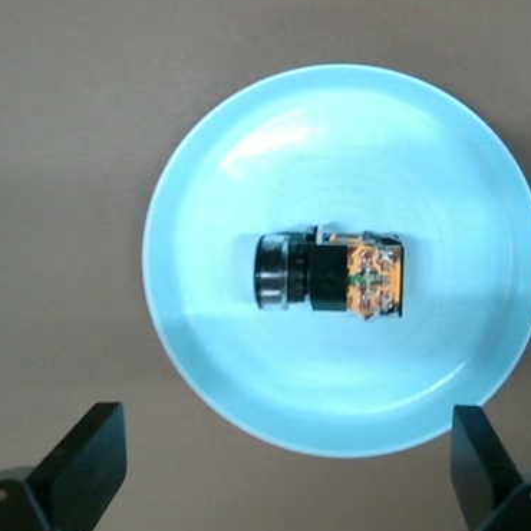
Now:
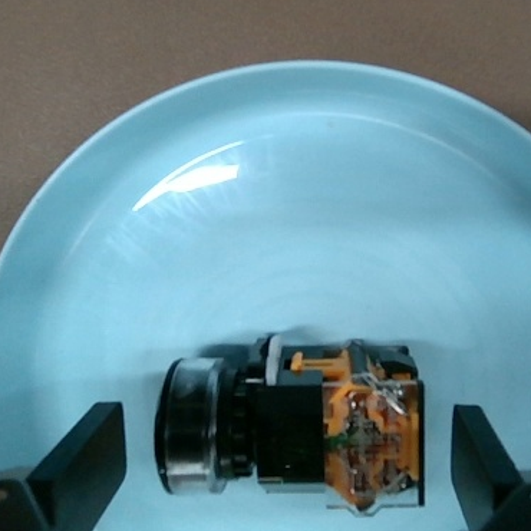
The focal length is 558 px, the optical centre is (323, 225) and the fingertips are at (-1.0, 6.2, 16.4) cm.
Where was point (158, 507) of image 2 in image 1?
[252, 319]
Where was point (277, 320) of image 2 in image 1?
[321, 217]
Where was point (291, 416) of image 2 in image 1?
[329, 263]
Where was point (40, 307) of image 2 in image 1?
[181, 206]
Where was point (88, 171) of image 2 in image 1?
[211, 129]
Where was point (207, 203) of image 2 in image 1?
[281, 146]
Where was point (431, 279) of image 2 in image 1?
[413, 196]
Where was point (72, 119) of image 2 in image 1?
[201, 92]
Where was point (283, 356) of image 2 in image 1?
[324, 236]
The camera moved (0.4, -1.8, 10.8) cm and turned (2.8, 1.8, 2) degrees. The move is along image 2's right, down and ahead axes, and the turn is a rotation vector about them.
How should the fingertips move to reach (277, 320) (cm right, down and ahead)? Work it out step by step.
Match in image 1: (321, 217)
Lens distortion: small
With the camera's turn undone = (321, 217) rotated by (-2.8, -1.8, -2) degrees = (304, 245)
Disparity in y = 245 - 320 = -75 px
Pixels from centre = 245 - 225 = 20 px
Depth = (focal length × move down - pixels from centre × move ahead) / disparity = (558 × (-1.8) - 20 × 10.8) / (-75) = (-1004.4 - 216) / (-75) = -1220.4 / (-75) = 16.3 cm
Right of the camera = (x - centre x) × depth / focal length = (277 - 323) × 16.3 / 558 = -1.3 cm
Down from the camera = (y - centre y) × depth / focal length = (320 - 225) × 16.3 / 558 = 2.8 cm
From the fingertips = (right, down, depth) - fingertips = (-1.3, 2.8, 16.3) - (-1.0, 6.2, 16.4) = (-0.3, -3.4, -0.1) cm
Would closing now pinch that exact spot? no
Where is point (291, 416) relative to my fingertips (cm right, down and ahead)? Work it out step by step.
Match in image 1: (329, 263)
Lens distortion: small
With the camera's turn undone = (329, 263) rotated by (-2.8, -1.8, -2) degrees = (313, 291)
Disparity in y = 291 - 416 = -125 px
Pixels from centre = 291 - 225 = 66 px
Depth = (focal length × move down - pixels from centre × move ahead) / disparity = (558 × (-1.8) - 66 × 10.8) / (-125) = (-1004.4 - 712.8) / (-125) = -1717.2 / (-125) = 13.7 cm
Right of the camera = (x - centre x) × depth / focal length = (291 - 323) × 13.7 / 558 = -0.8 cm
Down from the camera = (y - centre y) × depth / focal length = (416 - 225) × 13.7 / 558 = 4.7 cm
From the fingertips = (right, down, depth) - fingertips = (-0.8, 4.7, 13.7) - (-1.0, 6.2, 16.4) = (0.2, -1.5, -2.7) cm
Would closing now pinch that exact spot? maybe
